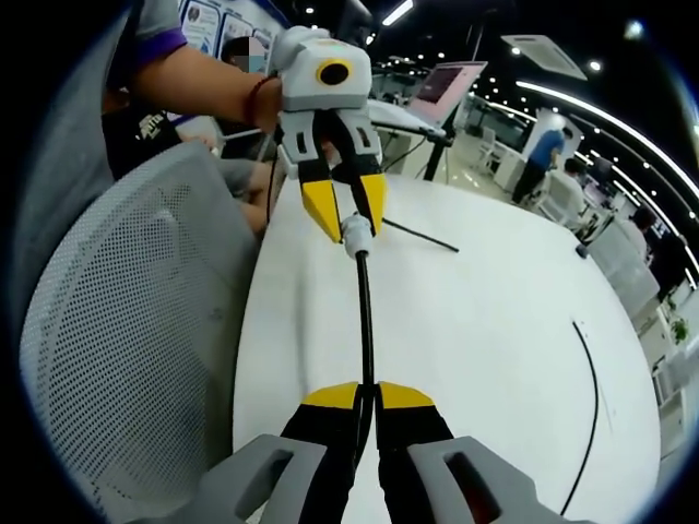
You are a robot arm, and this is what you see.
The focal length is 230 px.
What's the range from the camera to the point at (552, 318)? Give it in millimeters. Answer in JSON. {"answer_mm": 317}
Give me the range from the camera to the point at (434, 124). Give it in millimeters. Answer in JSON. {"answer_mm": 480}
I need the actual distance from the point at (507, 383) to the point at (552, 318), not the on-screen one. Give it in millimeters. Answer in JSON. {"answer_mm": 209}
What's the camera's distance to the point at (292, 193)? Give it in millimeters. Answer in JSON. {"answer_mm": 410}
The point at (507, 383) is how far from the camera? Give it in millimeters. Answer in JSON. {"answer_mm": 220}
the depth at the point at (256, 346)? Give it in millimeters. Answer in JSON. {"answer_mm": 205}
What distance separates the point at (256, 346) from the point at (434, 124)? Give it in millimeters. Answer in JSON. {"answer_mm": 602}
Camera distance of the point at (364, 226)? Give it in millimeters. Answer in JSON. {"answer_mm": 148}
